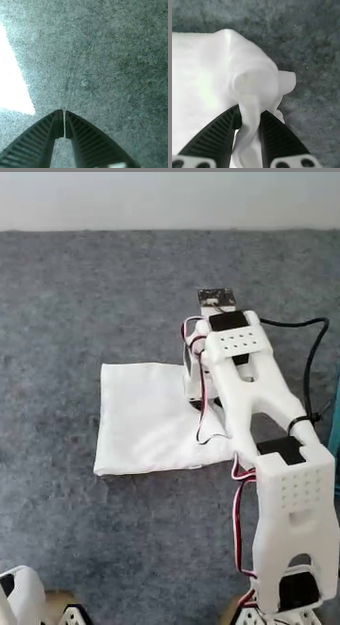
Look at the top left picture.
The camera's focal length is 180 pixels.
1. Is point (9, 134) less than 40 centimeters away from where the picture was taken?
Yes
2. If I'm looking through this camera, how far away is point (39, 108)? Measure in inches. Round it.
11 inches
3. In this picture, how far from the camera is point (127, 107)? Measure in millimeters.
266 millimeters
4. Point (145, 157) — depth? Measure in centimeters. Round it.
27 centimeters
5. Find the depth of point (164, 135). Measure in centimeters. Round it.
26 centimeters
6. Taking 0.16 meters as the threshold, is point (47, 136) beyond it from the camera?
No
